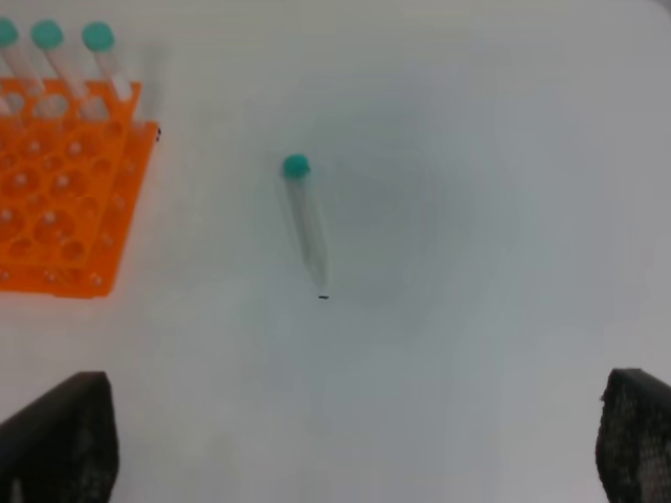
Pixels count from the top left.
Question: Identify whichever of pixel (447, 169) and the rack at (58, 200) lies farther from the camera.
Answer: pixel (447, 169)

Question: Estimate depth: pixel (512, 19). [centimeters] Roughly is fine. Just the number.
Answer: 62

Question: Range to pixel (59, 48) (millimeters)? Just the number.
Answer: 451

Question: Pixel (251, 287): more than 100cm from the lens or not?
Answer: no

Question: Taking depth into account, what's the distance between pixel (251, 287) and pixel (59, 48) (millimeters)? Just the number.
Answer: 215

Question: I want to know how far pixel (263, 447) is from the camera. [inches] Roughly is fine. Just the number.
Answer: 16

